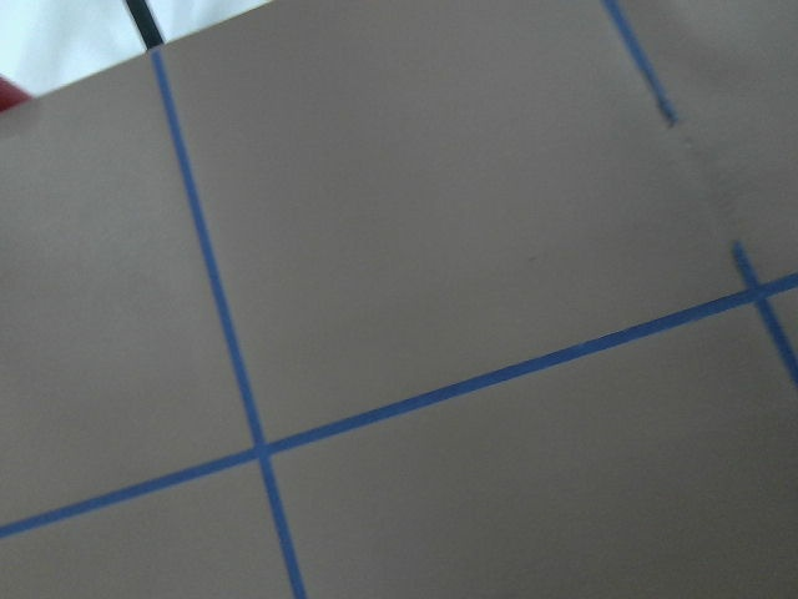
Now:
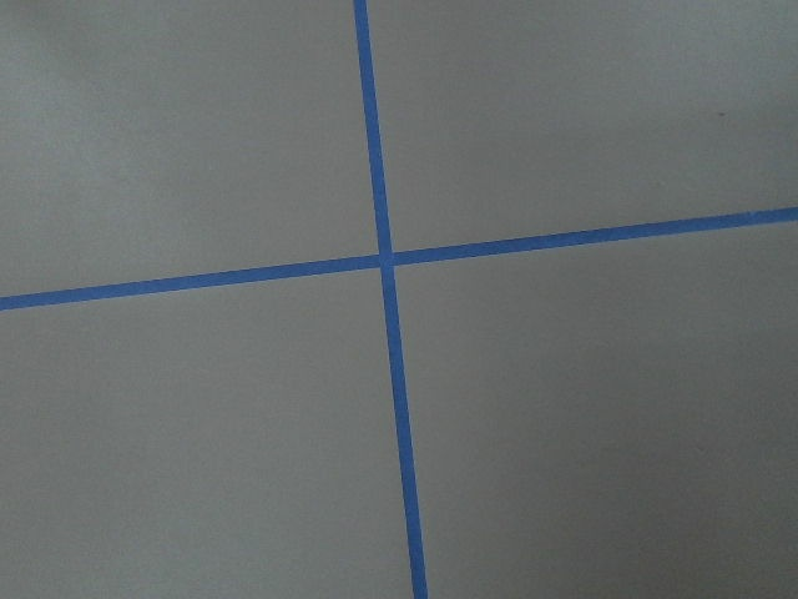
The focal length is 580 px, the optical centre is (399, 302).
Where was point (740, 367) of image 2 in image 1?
[599, 494]
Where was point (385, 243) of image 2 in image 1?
[259, 436]
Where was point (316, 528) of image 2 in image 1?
out of view
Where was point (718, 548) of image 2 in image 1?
out of view
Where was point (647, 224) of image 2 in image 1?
[486, 373]
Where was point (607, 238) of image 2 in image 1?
[453, 394]
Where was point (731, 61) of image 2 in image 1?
[532, 208]
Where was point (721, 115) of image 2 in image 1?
[533, 259]
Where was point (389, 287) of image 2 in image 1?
[268, 477]
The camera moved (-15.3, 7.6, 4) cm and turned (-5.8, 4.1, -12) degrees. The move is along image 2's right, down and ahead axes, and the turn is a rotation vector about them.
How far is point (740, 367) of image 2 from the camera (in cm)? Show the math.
In image 1: (599, 494)
Lens distortion: small
With the camera's turn undone = (599, 494) rotated by (5.8, -4.1, 12) degrees = (513, 459)
Disparity in x = 513 − 740 = -227 px
Pixels from centre = 513 − 399 = 114 px
Depth = (focal length × move right − pixels from centre × move ahead) / disparity = (580 × (-15.3) − 114 × 4) / (-227) = (-8874 − 456) / (-227) = -9330 / (-227) = 41.1 cm
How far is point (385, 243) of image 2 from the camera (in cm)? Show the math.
In image 1: (259, 436)
Lens distortion: small
With the camera's turn undone = (259, 436) rotated by (5.8, -4.1, 12) degrees = (198, 342)
Disparity in x = 198 − 385 = -187 px
Pixels from centre = 198 − 399 = -201 px
Depth = (focal length × move right − pixels from centre × move ahead) / disparity = (580 × (-15.3) − (-201) × 4) / (-187) = (-8874 − (-804)) / (-187) = -8070 / (-187) = 43.2 cm
